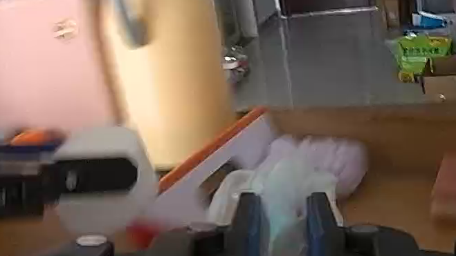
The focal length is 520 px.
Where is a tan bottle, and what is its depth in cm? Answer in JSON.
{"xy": [163, 45], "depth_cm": 55.3}
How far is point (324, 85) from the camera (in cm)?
309.7
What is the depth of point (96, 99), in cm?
65.1
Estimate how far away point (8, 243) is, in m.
0.476
